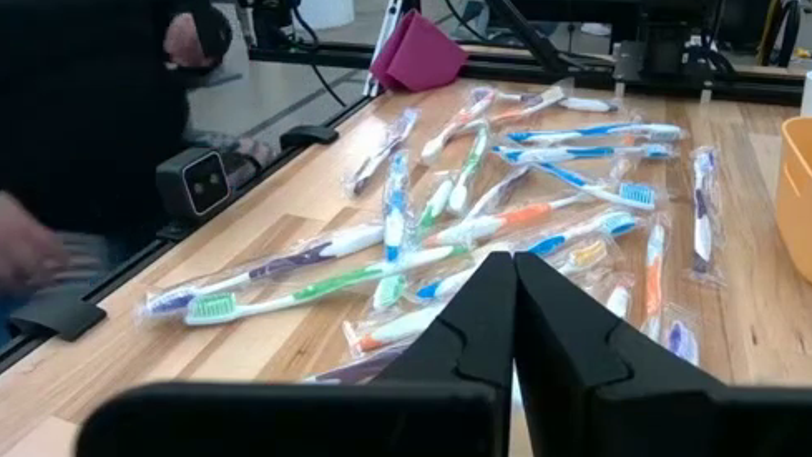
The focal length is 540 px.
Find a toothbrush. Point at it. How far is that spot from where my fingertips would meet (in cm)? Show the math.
Where the fingertips would meet: pixel (514, 274), depth: about 10.9 cm
Toothbrush: pixel (356, 238), depth: about 40.7 cm
Ahead = object depth - fingertip depth = 40.7 - 10.9 = 29.8 cm
Right of the fingertips: about -9.0 cm
Down from the fingertips: about 2.4 cm
Total distance = sqrt(ahead^2 + right^2 + down^2) = sqrt(29.8^2 + (-9.0)^2 + 2.4^2) = 31.2 cm
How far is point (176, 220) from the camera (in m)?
0.43
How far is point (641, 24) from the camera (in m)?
0.70
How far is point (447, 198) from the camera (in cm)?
45.8
